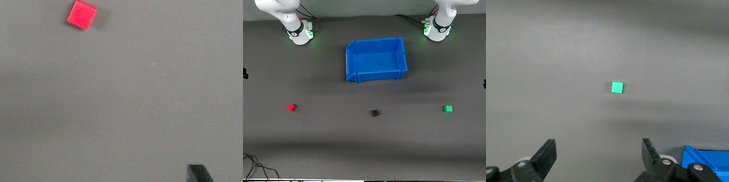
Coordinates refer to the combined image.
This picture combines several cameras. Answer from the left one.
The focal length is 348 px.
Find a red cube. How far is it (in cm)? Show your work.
Pixel: (81, 14)
Opposite edges: (69, 9), (93, 20)
Span in the image = sqrt((93 - 69)**2 + (20 - 9)**2) = 26 px
True span ~ 4.1 cm
Depth = focal length * true span / span in the image = 348 * 4.1 / 26 = 54.9 cm
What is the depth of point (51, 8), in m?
0.575
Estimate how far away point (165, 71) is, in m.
0.604
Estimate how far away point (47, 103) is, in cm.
61.3
